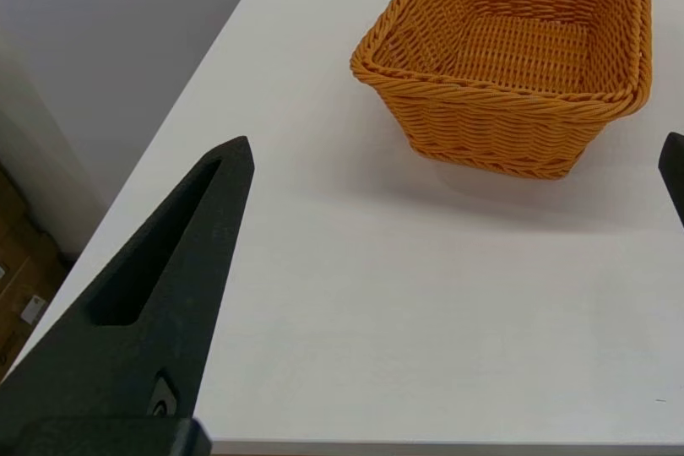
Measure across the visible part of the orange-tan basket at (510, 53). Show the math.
Actual size ≈ 19.5 cm
Opposite edges: (359, 43), (651, 63)
Apparent size = √((651 - 359)² + (63 - 43)²) = 293 px
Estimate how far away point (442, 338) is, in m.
0.30
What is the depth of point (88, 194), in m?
1.09
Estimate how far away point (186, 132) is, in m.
0.46
